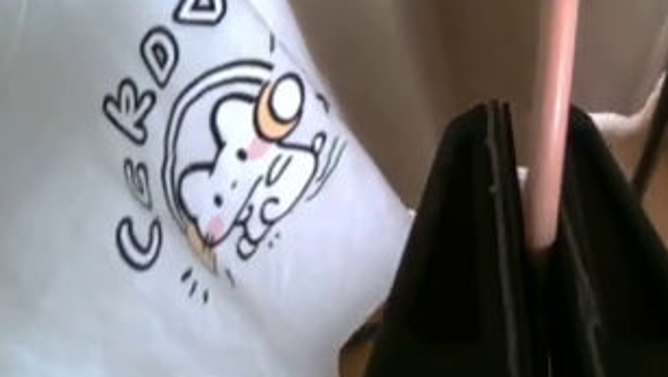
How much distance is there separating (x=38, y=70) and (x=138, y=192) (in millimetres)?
102

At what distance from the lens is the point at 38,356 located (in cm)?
34.0

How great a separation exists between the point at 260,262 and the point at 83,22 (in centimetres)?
28.9

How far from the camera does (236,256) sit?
568 mm

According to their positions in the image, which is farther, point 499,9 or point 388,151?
point 388,151

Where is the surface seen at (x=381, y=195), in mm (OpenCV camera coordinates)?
(51, 6, 733)

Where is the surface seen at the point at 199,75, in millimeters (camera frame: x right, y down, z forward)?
(-79, -70, 454)

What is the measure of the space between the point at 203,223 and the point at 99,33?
0.573ft

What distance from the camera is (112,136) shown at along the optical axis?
1.284ft

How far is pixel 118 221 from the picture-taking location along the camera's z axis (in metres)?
0.398

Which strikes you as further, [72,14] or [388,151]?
[388,151]

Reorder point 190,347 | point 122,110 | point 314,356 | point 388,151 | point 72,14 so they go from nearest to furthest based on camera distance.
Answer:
point 72,14
point 122,110
point 190,347
point 314,356
point 388,151

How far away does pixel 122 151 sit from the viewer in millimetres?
401

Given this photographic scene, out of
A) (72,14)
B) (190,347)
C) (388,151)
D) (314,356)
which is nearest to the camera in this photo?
(72,14)

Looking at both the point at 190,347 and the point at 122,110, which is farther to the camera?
the point at 190,347

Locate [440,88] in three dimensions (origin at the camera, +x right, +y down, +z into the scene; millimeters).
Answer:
(142, -133, 927)

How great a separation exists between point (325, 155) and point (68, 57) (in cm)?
28.3

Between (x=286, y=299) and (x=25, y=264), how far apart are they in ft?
1.163

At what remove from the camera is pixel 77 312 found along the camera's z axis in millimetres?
367

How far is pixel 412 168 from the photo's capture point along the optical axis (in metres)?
1.025

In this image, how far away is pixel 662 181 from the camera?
1.189 metres

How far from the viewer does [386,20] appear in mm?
691

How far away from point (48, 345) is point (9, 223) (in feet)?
0.199
